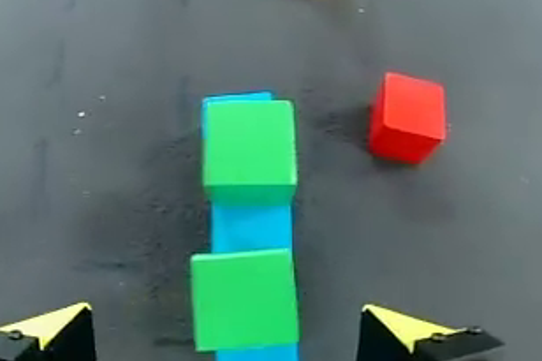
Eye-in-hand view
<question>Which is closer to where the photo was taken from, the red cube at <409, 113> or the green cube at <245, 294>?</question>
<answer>the green cube</answer>
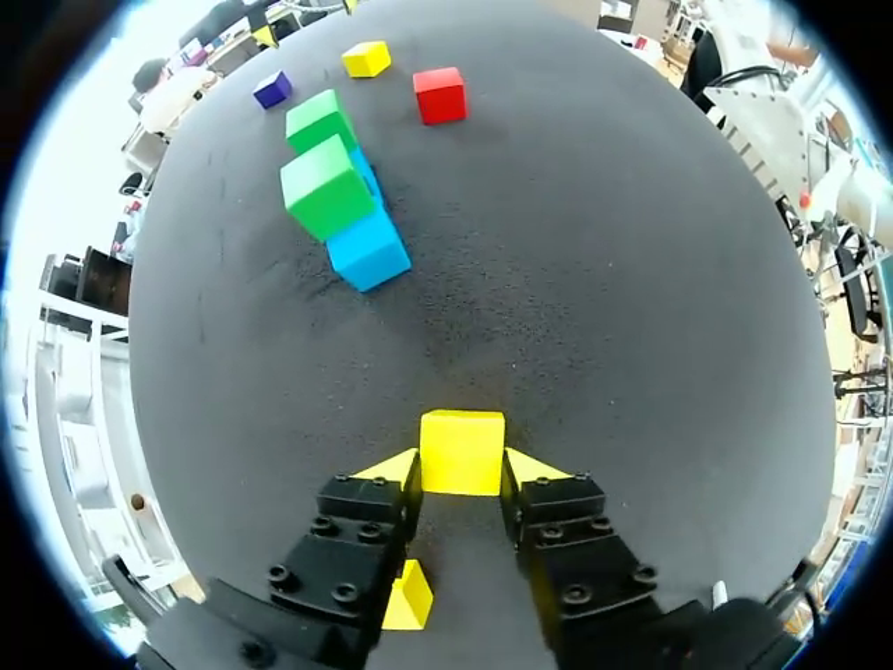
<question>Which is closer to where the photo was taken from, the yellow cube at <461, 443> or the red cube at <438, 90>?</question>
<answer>the yellow cube</answer>
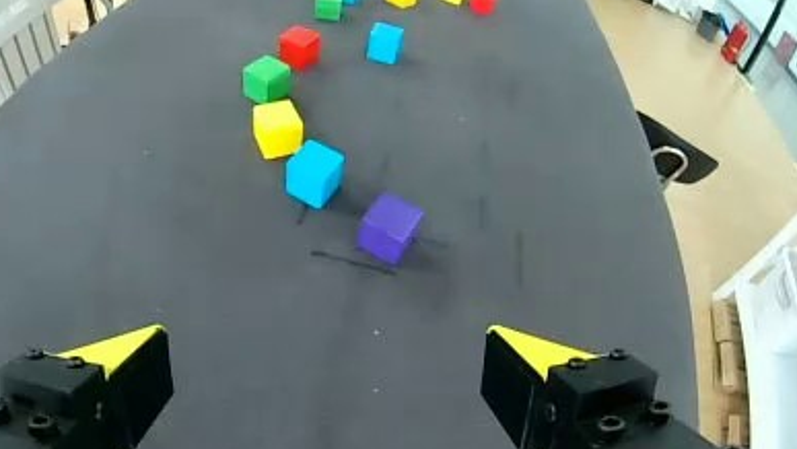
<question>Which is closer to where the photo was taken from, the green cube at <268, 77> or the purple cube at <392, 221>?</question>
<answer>the purple cube</answer>
